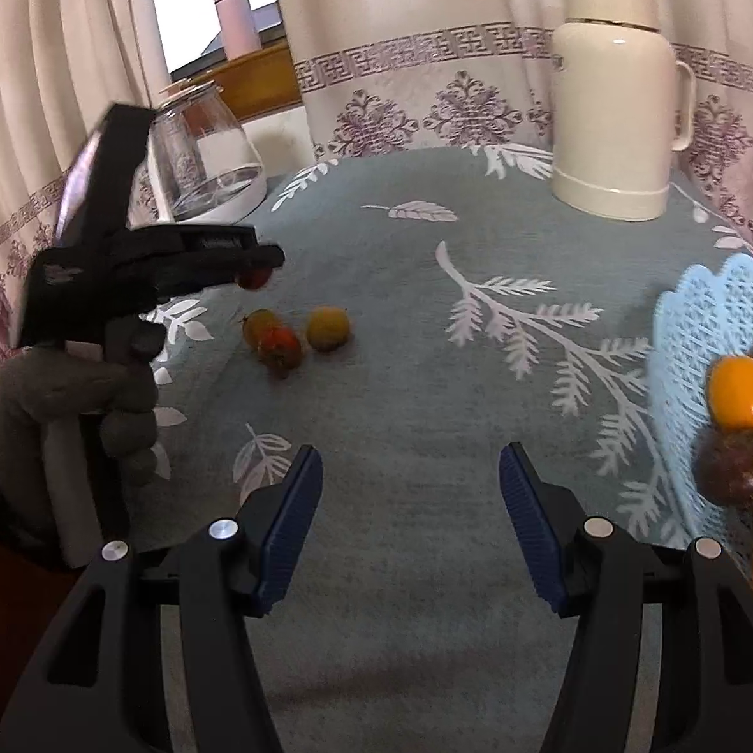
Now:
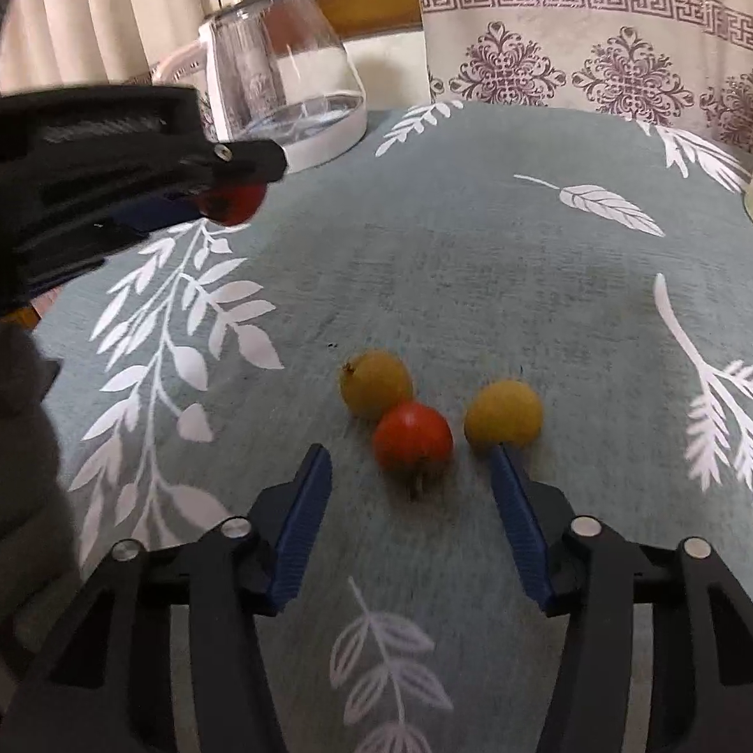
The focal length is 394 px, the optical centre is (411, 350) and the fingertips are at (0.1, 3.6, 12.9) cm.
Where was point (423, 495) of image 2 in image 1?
[286, 375]
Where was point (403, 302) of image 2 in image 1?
[280, 291]
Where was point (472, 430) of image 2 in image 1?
[308, 336]
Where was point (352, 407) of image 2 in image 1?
[250, 343]
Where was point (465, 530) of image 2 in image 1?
[307, 387]
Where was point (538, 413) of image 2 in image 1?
[345, 321]
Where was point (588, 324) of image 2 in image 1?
[386, 279]
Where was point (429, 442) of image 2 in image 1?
[282, 340]
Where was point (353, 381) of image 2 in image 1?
[248, 325]
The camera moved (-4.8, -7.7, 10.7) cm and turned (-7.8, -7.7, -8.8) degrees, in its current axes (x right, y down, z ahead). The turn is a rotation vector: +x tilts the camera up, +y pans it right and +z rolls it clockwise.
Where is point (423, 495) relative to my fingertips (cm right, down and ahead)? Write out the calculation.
Same point in image 1: (286, 375)
Lens distortion: small
Corrected for the turn = (286, 375) rotated by (7.8, 7.7, 8.8) degrees = (344, 307)
Disparity in y = 307 - 495 = -188 px
Pixels from centre = 307 - 350 = -43 px
Depth = (focal length × move down - pixels from centre × move ahead) / disparity = (394 × (-7.7) - (-43) × 10.7) / (-188) = (-3033.8 - (-460.1)) / (-188) = -2573.7 / (-188) = 13.7 cm
Right of the camera ≈ 0.5 cm
Down from the camera ≈ 5.3 cm
From the fingertips = (right, down, depth) - fingertips = (0.5, 5.3, 13.7) - (0.1, 3.6, 12.9) = (0.4, 1.7, 0.8) cm
Between the fingers? maybe
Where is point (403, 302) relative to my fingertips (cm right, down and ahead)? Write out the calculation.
Same point in image 1: (280, 291)
Lens distortion: too large to triangulate
Depth ≈ 19.1 cm
Right of the camera = (x - centre x) × depth / focal length = (403 - 411) × 19.1 / 394 = -0.4 cm
Down from the camera = (y - centre y) × depth / focal length = (302 - 350) × 19.1 / 394 = -2.3 cm
From the fingertips = (right, down, depth) - fingertips = (-0.4, -2.3, 19.1) - (0.1, 3.6, 12.9) = (-0.5, -5.9, 6.2) cm
Between the fingers? no
